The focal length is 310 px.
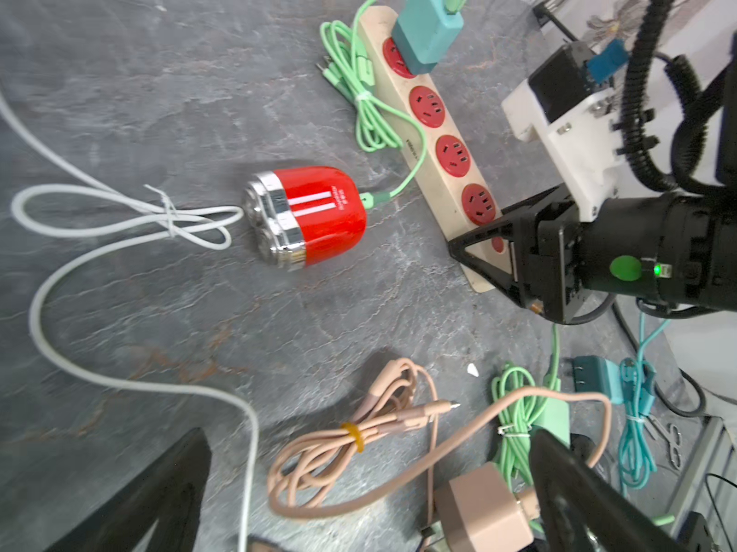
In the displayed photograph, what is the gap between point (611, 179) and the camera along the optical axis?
185 mm

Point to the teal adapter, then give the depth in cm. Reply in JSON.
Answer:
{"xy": [425, 29], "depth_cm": 22.6}

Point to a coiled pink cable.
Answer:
(353, 431)

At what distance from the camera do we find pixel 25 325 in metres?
0.130

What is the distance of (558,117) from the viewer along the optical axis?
177mm

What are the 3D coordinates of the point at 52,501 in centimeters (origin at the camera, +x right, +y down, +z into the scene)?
(-12.2, 8.2, 12.2)

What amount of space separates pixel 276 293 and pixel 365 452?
0.346ft

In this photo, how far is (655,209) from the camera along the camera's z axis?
0.544 ft

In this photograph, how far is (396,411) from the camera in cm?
18.3

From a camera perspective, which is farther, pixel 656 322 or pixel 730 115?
pixel 656 322

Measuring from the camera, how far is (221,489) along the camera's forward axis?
0.149m

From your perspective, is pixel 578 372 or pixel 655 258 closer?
pixel 655 258

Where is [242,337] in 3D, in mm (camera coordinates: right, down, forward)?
(-69, 32, 171)

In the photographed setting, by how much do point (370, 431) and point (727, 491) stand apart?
590 mm

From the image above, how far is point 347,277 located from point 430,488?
0.141 meters

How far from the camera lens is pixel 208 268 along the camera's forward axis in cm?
17.1

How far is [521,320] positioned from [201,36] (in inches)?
13.12

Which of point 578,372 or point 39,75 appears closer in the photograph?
point 39,75

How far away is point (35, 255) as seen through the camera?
137mm
